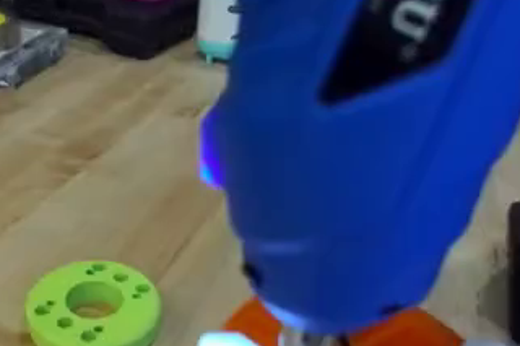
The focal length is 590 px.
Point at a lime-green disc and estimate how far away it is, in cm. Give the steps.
Position in the image: (91, 302)
Opposite edges: (26, 314), (160, 314)
Apparent span = 160 - 26 = 134 px
Physical span ≈ 8.5 cm
Depth = focal length * physical span / apparent span = 590 * 8.5 / 134 = 37.4 cm
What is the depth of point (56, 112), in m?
0.663
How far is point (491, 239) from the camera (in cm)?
51.8
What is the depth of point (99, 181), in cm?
55.0
